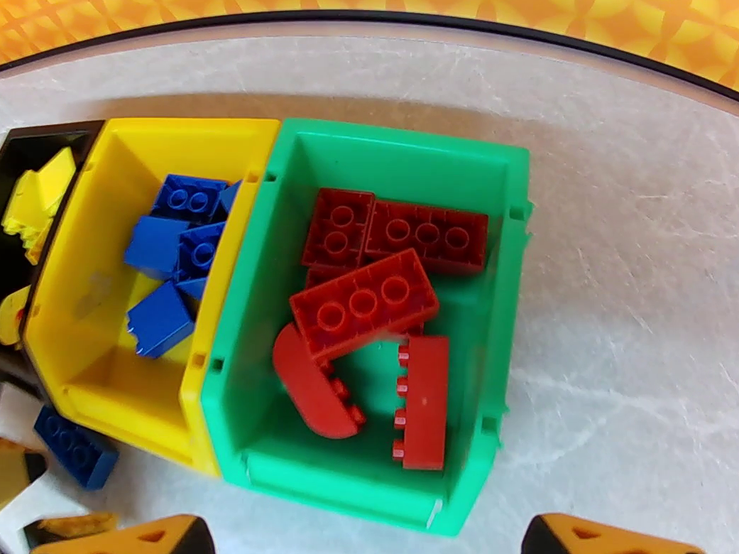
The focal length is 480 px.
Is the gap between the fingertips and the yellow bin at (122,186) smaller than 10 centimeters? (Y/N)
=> N
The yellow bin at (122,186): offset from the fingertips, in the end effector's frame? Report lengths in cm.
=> Left by 14.6 centimeters; up by 2.1 centimeters; forward by 20.8 centimeters
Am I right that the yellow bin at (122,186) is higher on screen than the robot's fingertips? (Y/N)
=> Y
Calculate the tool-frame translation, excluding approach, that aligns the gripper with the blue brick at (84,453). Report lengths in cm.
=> Left by 17.4 centimeters; down by 12.3 centimeters
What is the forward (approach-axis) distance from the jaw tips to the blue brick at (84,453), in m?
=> ~0.120 meters
